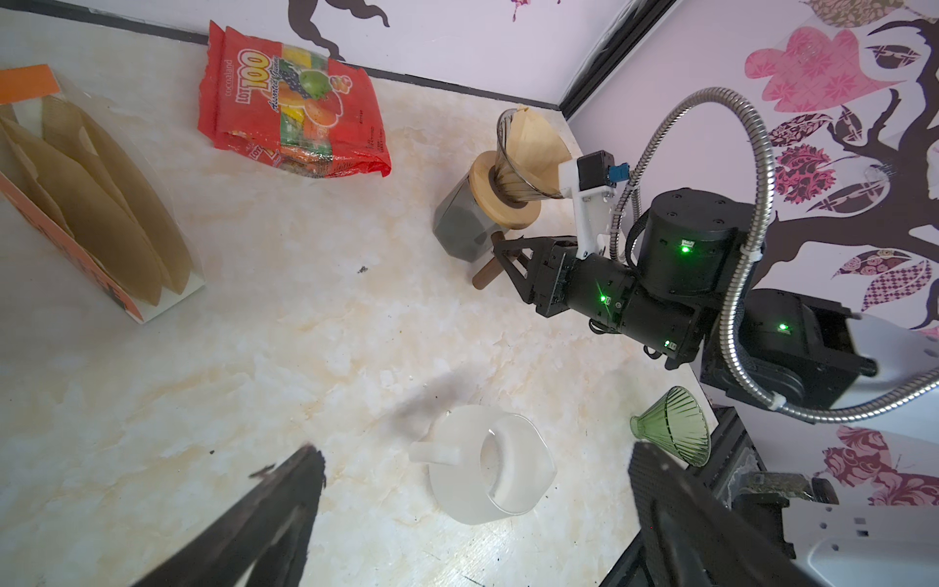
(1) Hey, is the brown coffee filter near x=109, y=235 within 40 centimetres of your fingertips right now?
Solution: yes
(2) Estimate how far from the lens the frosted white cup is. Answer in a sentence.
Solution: The image puts the frosted white cup at a depth of 36.7 centimetres.
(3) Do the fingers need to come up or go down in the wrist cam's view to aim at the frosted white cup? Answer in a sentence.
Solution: For the fingers to point right at the frosted white cup, the wrist-cam view says move down.
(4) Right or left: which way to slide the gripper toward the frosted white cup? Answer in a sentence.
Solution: Relative to my fingers, the frosted white cup is on my right.
